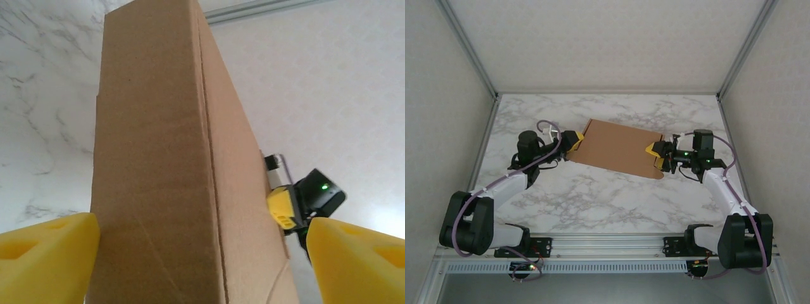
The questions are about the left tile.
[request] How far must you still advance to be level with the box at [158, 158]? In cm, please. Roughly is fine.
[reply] Around 1 centimeter to go.
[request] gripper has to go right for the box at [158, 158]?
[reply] No
